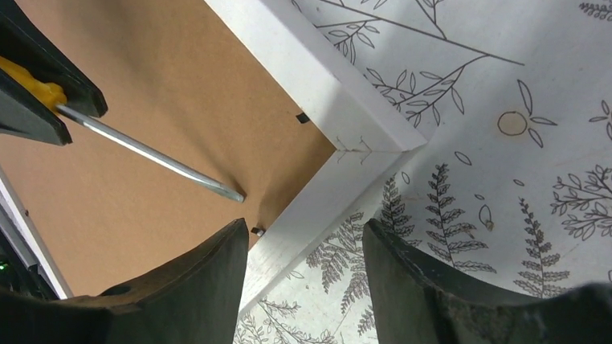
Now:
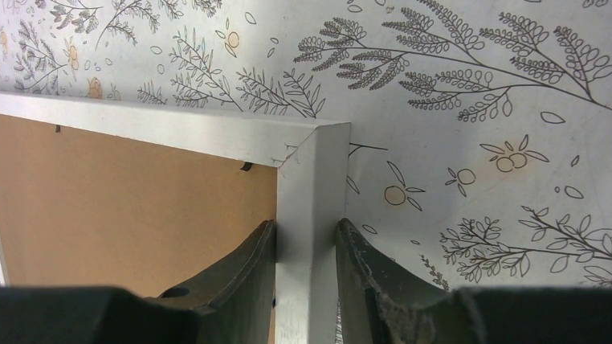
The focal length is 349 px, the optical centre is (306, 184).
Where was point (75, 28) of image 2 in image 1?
out of view
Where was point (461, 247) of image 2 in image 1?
[579, 198]
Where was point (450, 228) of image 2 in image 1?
[574, 174]
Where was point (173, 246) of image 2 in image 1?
[204, 136]
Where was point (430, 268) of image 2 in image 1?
[527, 215]
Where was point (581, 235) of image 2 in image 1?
out of view
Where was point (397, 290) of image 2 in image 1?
on the gripper
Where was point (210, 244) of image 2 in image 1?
[254, 141]
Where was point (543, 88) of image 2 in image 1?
out of view
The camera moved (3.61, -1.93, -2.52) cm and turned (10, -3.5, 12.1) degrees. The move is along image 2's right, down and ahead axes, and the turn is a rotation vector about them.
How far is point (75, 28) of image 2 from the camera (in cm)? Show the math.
Match in image 1: out of view, so can't triangulate
Depth by eye ≈ 25.2 cm
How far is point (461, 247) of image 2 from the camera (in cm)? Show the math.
Match in image 1: (579, 198)
Lens distortion: small
Without the rotation = (579, 198) rotated by (-10, 3.5, -12.1) degrees = (621, 198)
Parallax in x = 621 − 461 = 160 px
Pixels from centre = 621 − 306 = 315 px
Depth = (focal length × move right − pixels from centre × move ahead) / parallax = (349 × 3.61 − 315 × (-2.52)) / 160 = (1259.89 − (-793.8)) / 160 = 2053.69 / 160 = 12.8 cm
